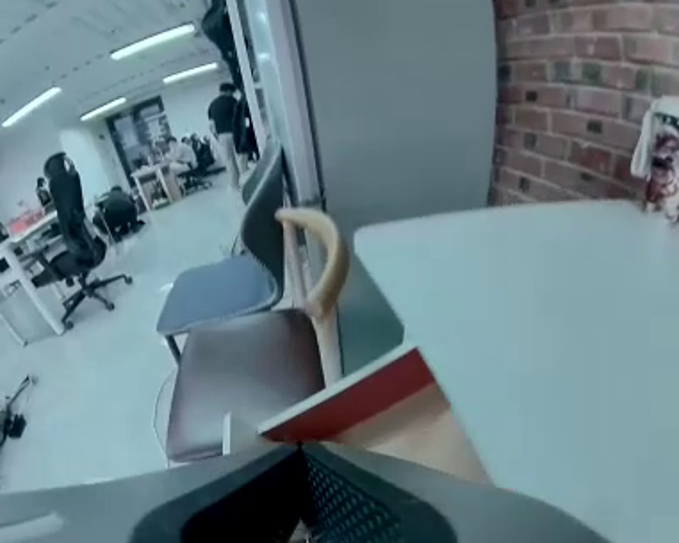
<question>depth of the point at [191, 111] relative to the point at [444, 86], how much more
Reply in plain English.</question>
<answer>366.2 cm, approximately.</answer>
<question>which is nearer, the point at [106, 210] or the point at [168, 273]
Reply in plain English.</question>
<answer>The closer one is the point at [168, 273].</answer>
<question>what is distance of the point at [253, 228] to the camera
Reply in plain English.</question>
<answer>58.4 cm or so.</answer>
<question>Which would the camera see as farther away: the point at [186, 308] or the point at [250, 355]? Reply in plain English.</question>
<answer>The farther one is the point at [186, 308].</answer>
